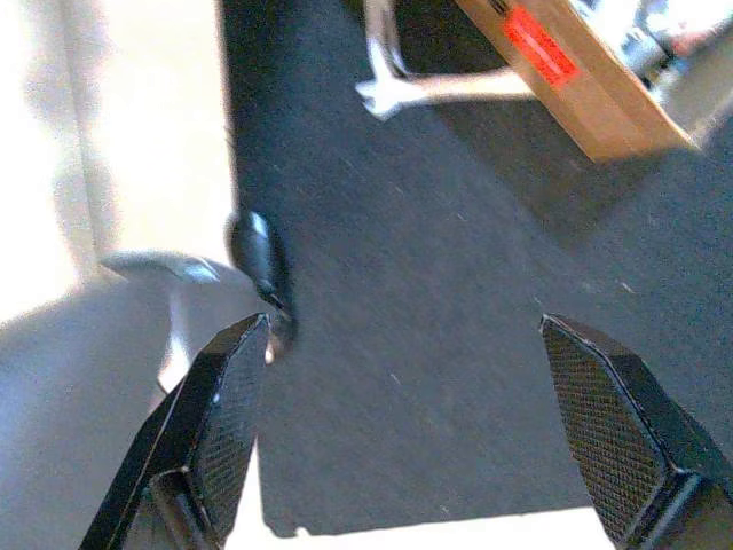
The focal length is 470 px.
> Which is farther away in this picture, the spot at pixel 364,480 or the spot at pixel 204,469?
spot at pixel 364,480
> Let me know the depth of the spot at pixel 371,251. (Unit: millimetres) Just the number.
589
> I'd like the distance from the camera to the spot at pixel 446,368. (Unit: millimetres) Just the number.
630
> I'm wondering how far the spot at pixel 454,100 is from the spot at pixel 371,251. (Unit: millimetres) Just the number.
213
